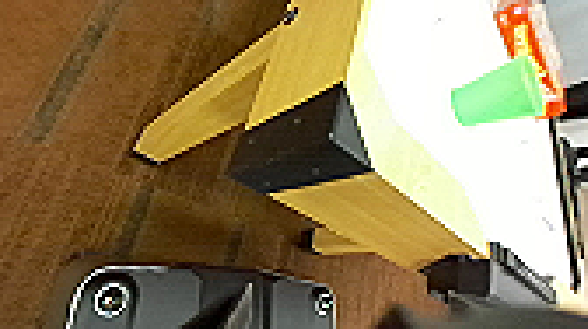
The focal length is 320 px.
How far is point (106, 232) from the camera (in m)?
0.81
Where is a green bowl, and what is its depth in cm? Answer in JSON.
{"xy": [498, 92], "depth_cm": 37.3}
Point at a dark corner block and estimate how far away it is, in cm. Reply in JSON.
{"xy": [299, 145], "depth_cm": 24.9}
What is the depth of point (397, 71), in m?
0.33
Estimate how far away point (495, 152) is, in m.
0.50
